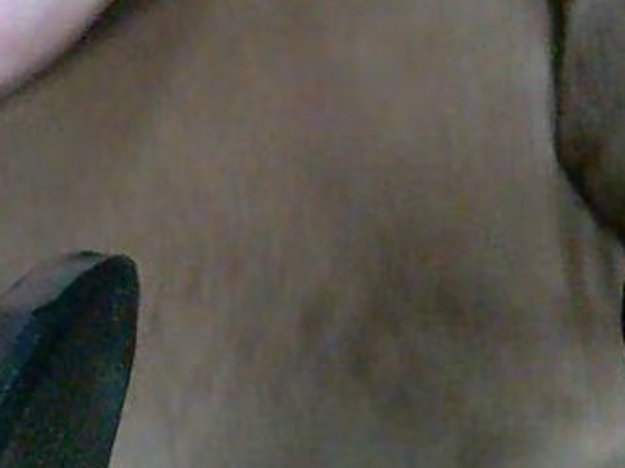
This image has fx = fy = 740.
What distance is the spot at (452, 11) from the camera at? Use mm. Leave out the unit. 407
How far back from the lens is the spot at (246, 162)? Use mm. Leave out the unit. 356
distance camera the spot at (148, 104)
Use mm. Leave out the unit. 378
If you measured straight from the spot at (452, 11) to the spot at (246, 162) with a ruler, what would you get? Use mm. Leave out the unit. 151
camera to the spot at (505, 237) distance pls
Use mm. Leave out the unit. 333
